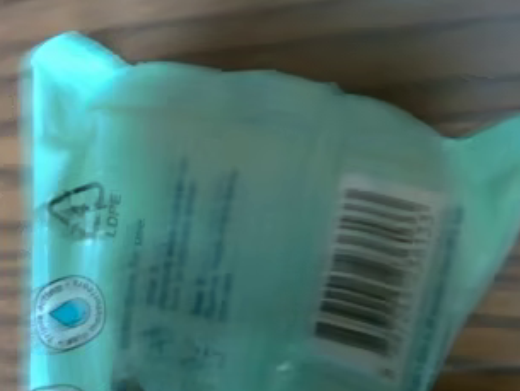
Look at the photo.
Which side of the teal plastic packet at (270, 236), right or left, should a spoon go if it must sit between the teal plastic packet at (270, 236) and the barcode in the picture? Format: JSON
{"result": "right"}
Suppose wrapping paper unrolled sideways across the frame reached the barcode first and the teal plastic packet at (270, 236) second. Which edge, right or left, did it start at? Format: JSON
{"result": "right"}
